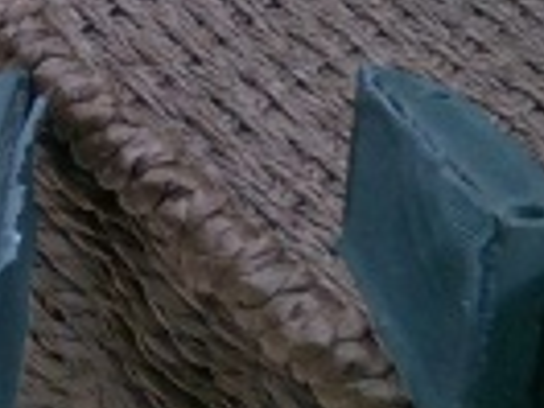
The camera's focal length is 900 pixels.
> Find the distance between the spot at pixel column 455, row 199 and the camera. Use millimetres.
84 millimetres
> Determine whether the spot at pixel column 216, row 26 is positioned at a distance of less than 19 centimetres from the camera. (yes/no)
No
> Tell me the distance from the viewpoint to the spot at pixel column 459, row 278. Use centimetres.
8.3 centimetres
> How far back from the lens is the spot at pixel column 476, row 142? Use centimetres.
9.0 centimetres
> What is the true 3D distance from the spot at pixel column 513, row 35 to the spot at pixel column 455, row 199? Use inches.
8.5 inches
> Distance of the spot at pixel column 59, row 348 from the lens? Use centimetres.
15.8 centimetres
